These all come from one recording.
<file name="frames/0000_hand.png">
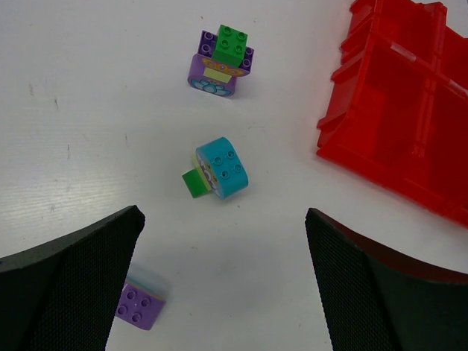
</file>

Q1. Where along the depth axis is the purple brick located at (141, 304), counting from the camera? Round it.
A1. approximately 29 cm

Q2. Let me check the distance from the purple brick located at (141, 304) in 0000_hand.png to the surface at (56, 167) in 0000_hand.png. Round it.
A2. approximately 18 cm

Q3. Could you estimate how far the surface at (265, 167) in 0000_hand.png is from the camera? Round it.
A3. approximately 40 cm

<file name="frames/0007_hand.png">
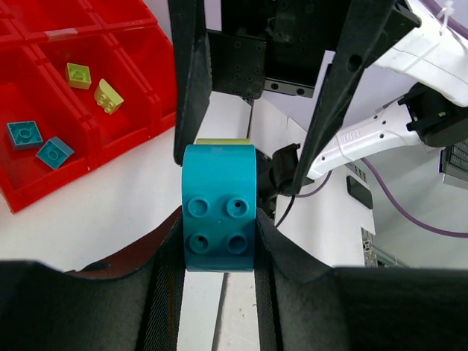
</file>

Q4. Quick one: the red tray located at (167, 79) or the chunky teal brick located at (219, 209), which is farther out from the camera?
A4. the red tray

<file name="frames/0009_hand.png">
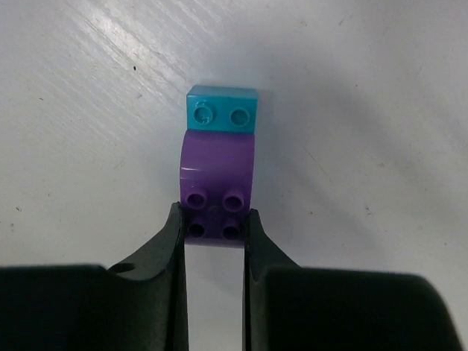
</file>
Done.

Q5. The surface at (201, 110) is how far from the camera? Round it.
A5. approximately 13 cm

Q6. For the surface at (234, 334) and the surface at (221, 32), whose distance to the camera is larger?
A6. the surface at (221, 32)

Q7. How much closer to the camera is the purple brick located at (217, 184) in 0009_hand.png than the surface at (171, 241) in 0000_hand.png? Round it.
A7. 22 cm

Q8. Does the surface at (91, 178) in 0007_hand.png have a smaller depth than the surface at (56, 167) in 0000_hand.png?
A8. no

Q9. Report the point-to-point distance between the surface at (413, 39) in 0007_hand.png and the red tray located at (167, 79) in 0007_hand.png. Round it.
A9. approximately 42 cm

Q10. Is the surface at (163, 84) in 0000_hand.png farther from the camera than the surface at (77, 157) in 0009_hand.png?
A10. yes

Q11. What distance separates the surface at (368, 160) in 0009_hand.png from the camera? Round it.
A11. approximately 16 cm

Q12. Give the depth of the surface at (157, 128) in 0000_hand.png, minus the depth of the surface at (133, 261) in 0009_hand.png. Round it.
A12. 29 cm

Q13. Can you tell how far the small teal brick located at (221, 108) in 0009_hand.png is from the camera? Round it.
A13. approximately 12 cm

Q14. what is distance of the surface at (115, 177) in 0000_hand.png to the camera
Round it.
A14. approximately 34 cm

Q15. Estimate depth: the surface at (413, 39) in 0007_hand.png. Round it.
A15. approximately 28 cm

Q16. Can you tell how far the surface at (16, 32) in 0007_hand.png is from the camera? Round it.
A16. approximately 35 cm

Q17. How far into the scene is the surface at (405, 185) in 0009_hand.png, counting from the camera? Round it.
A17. approximately 17 cm

